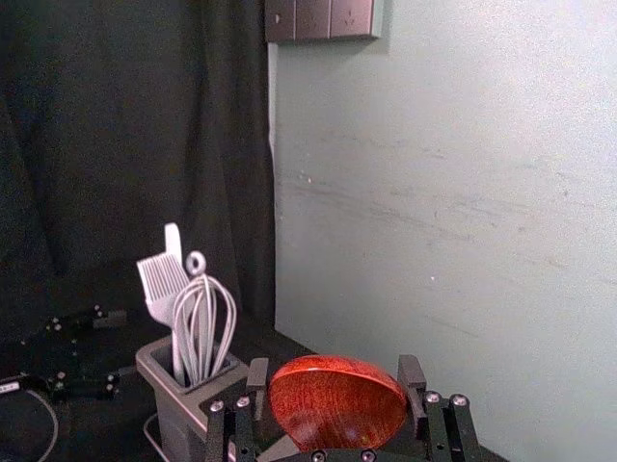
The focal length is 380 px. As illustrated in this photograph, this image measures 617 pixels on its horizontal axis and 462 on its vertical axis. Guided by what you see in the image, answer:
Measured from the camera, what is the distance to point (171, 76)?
30.78 inches

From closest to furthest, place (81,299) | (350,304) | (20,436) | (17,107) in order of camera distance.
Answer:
(20,436) < (17,107) < (81,299) < (350,304)

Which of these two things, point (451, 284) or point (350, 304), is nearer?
point (451, 284)

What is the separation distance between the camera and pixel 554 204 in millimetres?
590

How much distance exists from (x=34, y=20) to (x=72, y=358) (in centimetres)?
58.0

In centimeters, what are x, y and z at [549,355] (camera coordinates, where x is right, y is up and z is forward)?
(41.6, -21.4, 64.9)

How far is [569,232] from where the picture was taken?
587 mm

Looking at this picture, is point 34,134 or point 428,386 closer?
point 34,134

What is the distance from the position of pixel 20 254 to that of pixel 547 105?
933 mm

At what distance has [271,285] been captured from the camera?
1.034m

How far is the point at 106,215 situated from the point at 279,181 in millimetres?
395

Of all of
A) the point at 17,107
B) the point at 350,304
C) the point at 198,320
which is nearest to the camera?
the point at 198,320

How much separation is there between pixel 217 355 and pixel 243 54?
726mm

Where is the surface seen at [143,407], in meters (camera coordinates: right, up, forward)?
(-0.201, -0.215, 0.459)

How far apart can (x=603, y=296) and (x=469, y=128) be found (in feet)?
1.102

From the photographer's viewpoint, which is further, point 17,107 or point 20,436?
point 17,107

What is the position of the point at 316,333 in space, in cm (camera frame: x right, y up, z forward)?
(2.3, -26.9, 100.3)

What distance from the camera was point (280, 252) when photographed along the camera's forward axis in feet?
3.316

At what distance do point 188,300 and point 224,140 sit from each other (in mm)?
649

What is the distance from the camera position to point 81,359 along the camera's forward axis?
1.255ft

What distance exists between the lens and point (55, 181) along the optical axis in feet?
2.329

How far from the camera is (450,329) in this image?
0.753 meters

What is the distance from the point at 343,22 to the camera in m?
0.699
